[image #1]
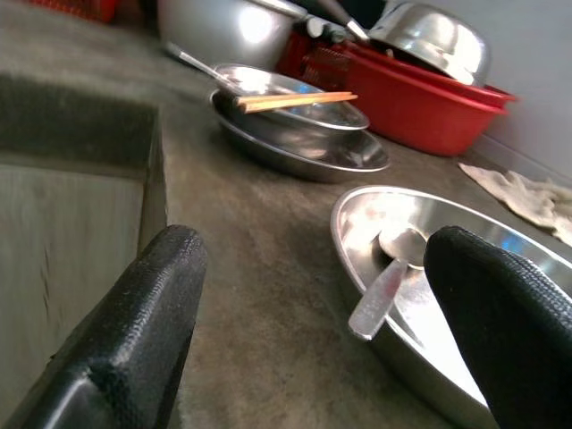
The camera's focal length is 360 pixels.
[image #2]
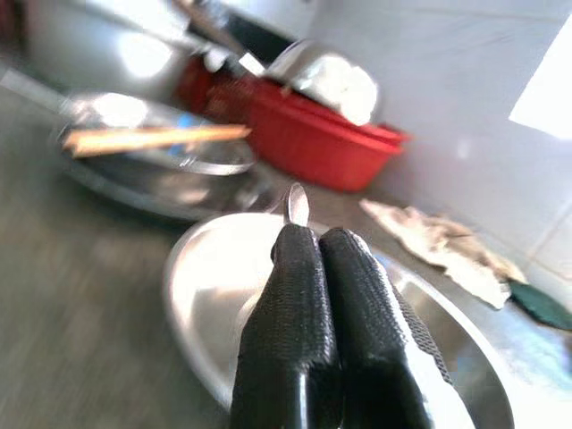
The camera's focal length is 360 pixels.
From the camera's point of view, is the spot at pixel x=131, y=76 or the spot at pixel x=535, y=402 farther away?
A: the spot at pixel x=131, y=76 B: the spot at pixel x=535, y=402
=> A
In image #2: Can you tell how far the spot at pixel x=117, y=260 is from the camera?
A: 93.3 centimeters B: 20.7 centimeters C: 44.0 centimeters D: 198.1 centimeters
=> B
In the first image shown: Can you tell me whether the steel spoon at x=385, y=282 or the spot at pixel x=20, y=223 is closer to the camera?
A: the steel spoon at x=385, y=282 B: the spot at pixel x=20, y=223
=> A
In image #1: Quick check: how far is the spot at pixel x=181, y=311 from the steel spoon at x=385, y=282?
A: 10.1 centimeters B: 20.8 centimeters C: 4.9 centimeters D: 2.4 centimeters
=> A
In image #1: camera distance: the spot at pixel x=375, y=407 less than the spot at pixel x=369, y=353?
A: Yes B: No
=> A
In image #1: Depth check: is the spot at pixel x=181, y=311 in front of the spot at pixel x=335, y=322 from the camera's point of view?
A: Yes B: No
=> A
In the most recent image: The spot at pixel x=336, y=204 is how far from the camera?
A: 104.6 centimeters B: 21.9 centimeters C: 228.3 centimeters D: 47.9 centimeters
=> D
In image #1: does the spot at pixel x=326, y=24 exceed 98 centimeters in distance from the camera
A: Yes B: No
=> B
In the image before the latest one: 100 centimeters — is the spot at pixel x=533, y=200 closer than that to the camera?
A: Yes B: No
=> A
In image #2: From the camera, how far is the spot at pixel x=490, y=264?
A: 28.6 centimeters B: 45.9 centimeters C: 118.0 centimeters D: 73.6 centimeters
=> B
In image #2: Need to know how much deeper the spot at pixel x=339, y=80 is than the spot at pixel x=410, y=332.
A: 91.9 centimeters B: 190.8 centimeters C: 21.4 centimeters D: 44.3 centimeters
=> D
